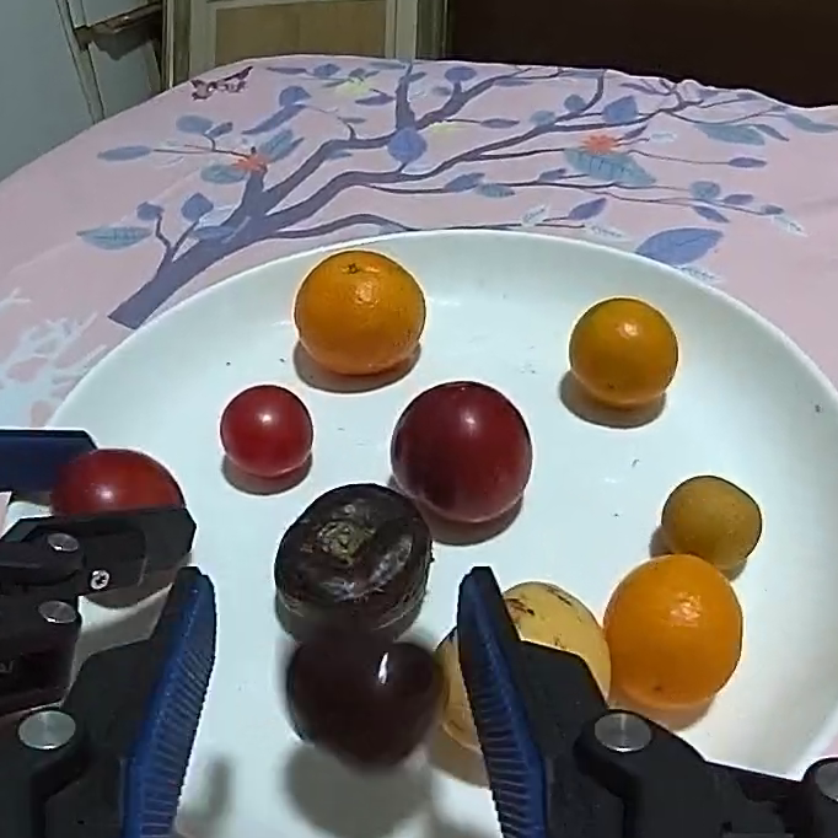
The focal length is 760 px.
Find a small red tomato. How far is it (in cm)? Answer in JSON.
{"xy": [262, 428], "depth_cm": 23.2}
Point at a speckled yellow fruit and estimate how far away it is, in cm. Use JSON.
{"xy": [549, 616], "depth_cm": 15.0}
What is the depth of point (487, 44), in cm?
123.0
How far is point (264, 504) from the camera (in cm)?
23.8
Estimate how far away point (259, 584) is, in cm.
21.4
